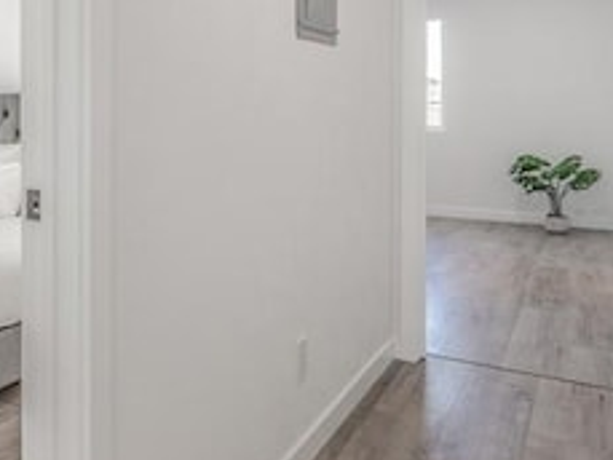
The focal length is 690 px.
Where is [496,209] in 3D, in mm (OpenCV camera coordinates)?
(1746, -272, 7604)

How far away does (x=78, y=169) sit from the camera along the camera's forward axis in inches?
46.2

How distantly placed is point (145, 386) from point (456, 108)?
6.62 m

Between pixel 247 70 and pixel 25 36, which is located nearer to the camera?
pixel 25 36

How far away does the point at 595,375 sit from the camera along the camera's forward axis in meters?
3.36

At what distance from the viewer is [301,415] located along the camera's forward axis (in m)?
2.29

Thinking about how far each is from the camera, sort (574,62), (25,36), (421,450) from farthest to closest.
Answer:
1. (574,62)
2. (421,450)
3. (25,36)

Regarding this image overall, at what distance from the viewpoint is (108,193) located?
4.06 feet

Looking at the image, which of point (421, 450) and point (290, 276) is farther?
point (421, 450)

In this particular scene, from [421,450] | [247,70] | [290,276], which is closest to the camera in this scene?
[247,70]

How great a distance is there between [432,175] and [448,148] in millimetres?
321

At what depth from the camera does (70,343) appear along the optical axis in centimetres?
122

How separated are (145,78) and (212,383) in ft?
2.54

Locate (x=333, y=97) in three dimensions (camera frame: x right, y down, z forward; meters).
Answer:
(0.08, -0.46, 2.45)

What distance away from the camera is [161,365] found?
1.50m

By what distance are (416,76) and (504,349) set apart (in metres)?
1.33

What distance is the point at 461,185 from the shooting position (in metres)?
7.71

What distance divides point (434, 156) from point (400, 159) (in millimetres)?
4591

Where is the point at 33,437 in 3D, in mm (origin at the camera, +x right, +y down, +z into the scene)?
(-506, 380, 1268)

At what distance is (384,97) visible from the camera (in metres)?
3.05

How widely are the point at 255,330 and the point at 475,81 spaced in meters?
6.10

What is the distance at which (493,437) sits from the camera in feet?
8.86

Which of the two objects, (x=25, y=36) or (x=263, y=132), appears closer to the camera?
(x=25, y=36)
